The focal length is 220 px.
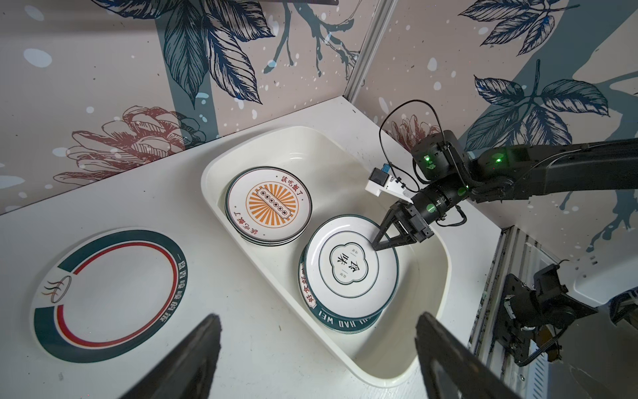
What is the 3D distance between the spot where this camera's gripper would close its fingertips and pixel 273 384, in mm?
326

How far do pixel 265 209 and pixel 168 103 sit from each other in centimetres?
27.7

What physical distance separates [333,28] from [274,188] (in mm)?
479

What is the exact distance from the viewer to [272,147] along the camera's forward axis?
533 millimetres

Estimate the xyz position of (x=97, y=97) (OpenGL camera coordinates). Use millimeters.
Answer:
(-361, 148, -367)

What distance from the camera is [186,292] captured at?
0.367 m

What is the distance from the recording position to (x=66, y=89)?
334 mm

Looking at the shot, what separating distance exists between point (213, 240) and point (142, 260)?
0.110 meters

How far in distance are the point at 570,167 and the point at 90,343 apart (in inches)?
26.63

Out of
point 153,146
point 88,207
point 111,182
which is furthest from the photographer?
point 153,146

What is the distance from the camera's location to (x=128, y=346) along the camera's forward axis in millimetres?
303

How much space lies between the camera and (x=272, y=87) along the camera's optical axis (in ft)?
2.067

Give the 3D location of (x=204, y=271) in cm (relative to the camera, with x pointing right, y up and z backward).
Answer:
(-19.8, -12.6, -39.2)

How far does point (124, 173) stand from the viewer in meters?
0.450

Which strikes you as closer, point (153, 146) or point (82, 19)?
point (82, 19)

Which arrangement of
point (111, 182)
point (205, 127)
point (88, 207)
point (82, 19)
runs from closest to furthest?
point (82, 19) → point (88, 207) → point (111, 182) → point (205, 127)

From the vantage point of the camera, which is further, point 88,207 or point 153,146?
point 153,146

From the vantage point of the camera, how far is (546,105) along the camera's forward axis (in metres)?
0.560

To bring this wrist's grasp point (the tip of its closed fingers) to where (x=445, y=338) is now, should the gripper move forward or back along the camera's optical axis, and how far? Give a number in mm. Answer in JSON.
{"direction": "back", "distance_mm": 18}

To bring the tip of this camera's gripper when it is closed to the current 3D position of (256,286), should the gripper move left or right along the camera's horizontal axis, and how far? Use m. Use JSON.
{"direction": "left", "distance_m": 0.109}

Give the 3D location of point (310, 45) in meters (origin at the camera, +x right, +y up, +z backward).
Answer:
(-0.020, 0.391, -0.630)

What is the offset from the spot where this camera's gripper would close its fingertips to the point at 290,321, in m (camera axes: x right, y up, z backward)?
(-0.046, -0.155, -0.294)

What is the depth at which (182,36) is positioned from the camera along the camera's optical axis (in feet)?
1.311

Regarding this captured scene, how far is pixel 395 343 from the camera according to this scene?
0.389 meters

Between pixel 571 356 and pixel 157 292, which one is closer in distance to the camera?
pixel 157 292

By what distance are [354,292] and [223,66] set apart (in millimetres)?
521

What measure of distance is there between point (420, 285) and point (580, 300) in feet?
0.863
